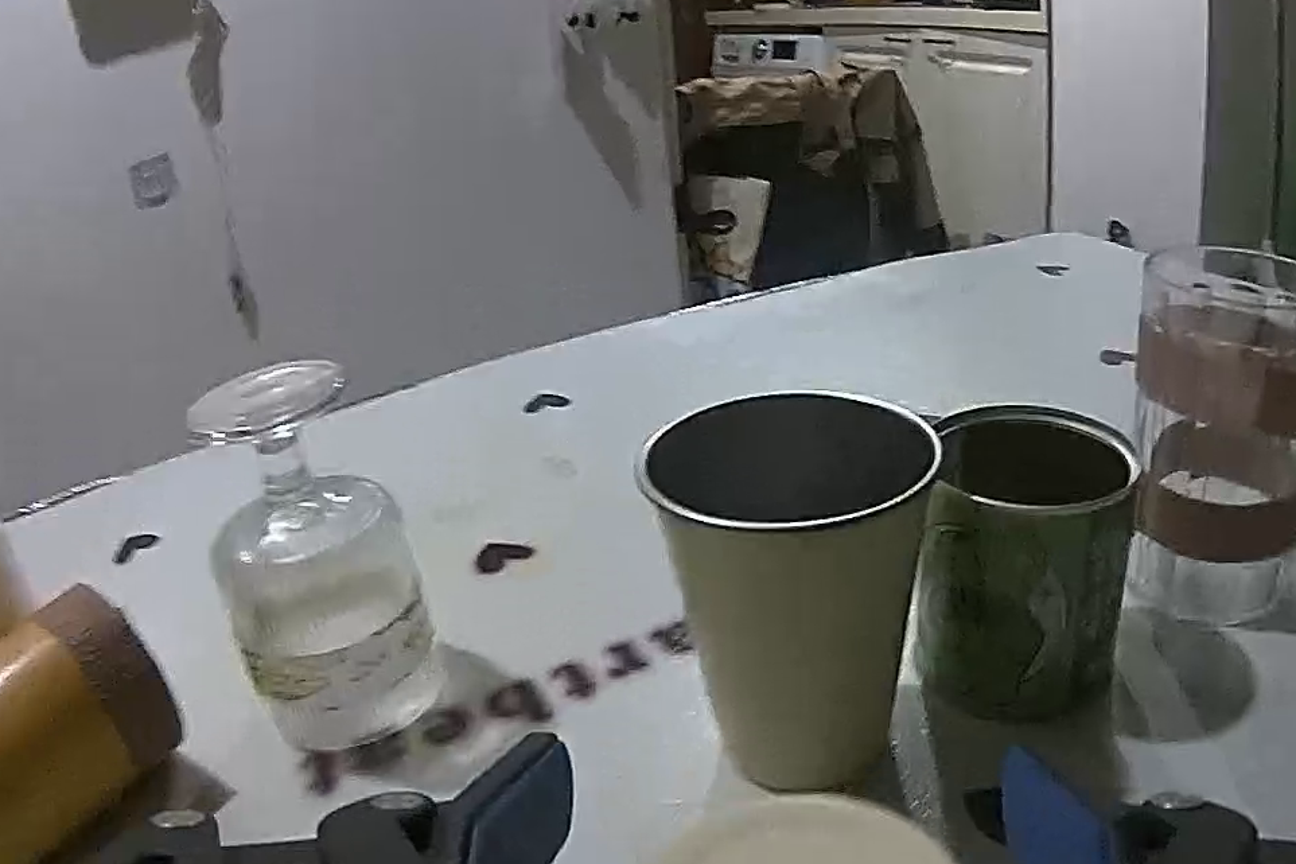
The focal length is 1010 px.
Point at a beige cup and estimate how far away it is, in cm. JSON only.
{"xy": [816, 653], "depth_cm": 26.8}
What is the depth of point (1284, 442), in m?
0.318
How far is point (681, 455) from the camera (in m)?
0.289
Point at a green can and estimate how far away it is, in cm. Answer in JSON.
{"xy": [1010, 610], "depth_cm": 30.2}
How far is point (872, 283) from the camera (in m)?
0.731
